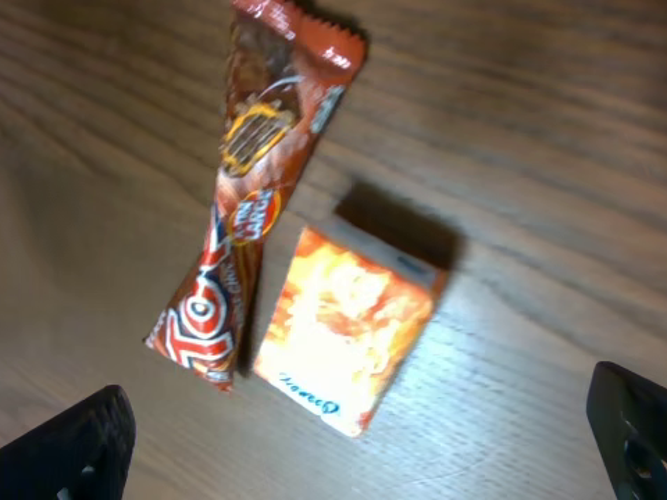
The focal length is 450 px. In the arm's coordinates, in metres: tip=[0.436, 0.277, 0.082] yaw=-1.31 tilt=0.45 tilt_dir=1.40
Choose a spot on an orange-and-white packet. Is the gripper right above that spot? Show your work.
Orange-and-white packet: at (359, 296)
Going straight down, the gripper lands at: (424, 312)
Offset right in the image ≈ -0.022 m
Offset up in the image ≈ 0.003 m
Image right, in the arm's axes = (cos(yaw), sin(yaw)) = (cos(-1.31), sin(-1.31)) = (0.258, -0.966)
Image up, in the arm's axes = (-sin(yaw), cos(yaw)) = (0.966, 0.258)
Move = offset right × image right + offset up × image up = -0.022 × (0.258, -0.966) + 0.003 × (0.966, 0.258) = (-0.003, 0.022) m
Target = tip + move = (0.436, 0.277) + (-0.003, 0.022) = (0.433, 0.299) m
Length of the move = √((-0.003)² + 0.022²) = 0.022 m
Lined up (within 0.02 m)? 0.022 ≥ 0.02, so no
